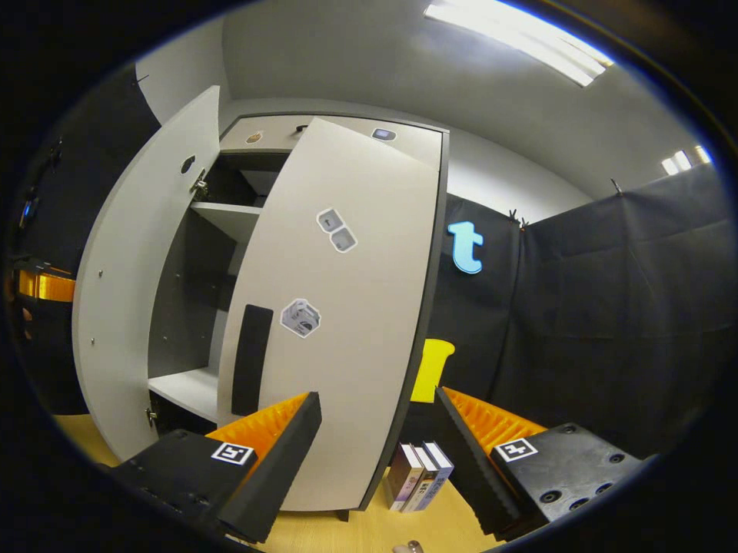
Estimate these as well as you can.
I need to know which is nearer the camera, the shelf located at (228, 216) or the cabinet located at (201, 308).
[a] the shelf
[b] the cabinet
a
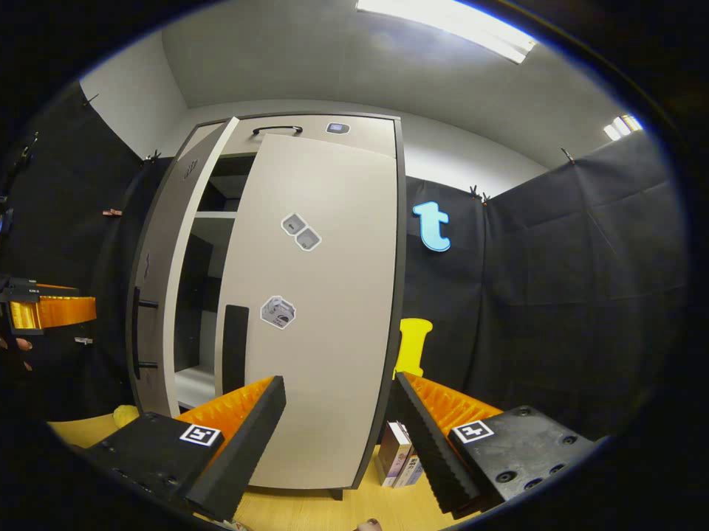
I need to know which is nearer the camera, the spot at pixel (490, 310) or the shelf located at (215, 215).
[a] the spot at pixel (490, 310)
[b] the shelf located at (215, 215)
b
